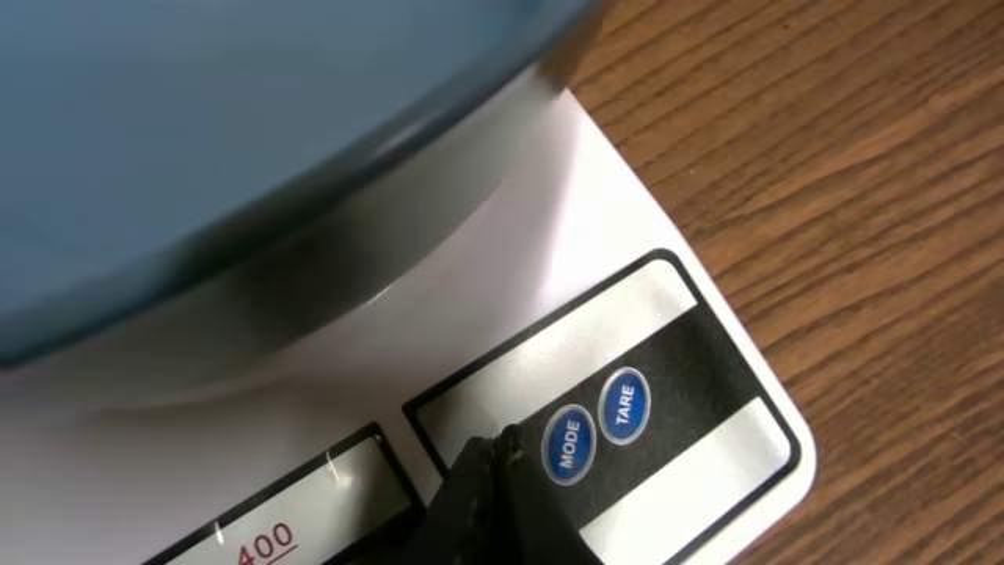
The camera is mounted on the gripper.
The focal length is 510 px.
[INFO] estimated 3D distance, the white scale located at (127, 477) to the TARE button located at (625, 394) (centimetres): 9.7
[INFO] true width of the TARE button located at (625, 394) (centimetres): 1.1
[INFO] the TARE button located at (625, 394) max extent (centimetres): 1.6
